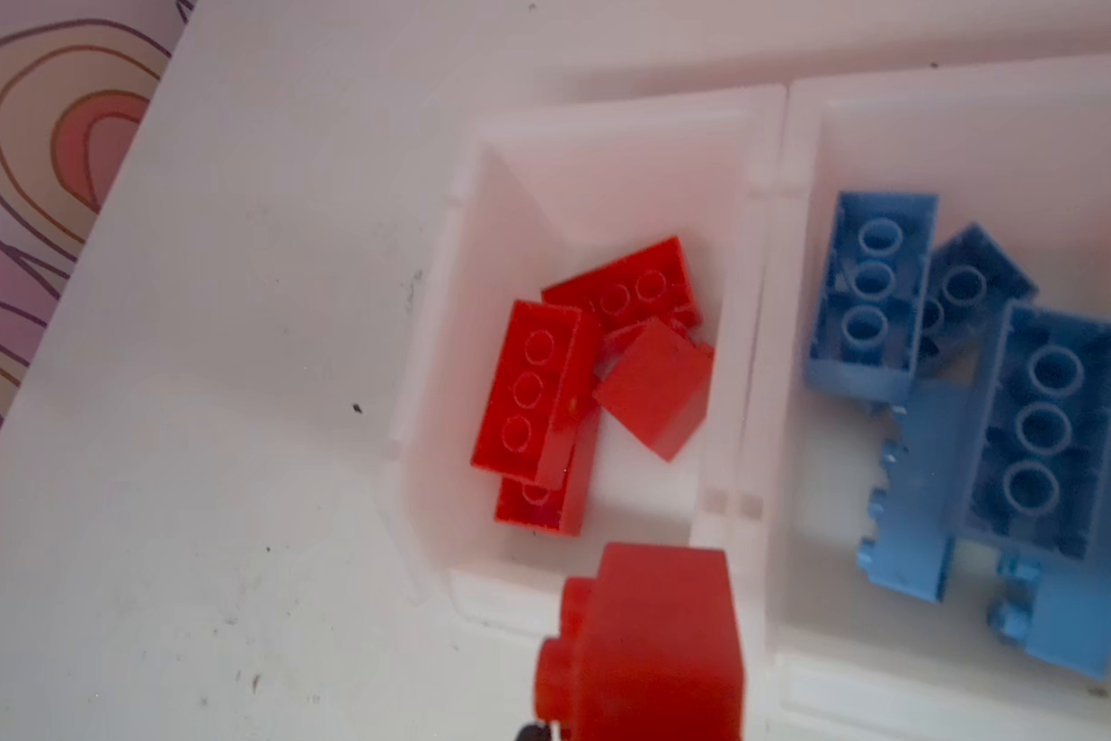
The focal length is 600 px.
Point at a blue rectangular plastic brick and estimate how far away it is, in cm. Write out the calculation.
Location: (861, 358)
Opposite edges: (854, 397), (889, 193)
Apparent span = √((889 − 854)² + (397 − 193)²) = 207 px
Real span ≈ 6.8 cm
Depth = focal length × real span / apparent span = 600 × 6.8 / 207 = 19.7 cm
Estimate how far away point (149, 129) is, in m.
0.451
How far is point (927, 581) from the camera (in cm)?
18.0
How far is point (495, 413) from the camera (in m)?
0.233
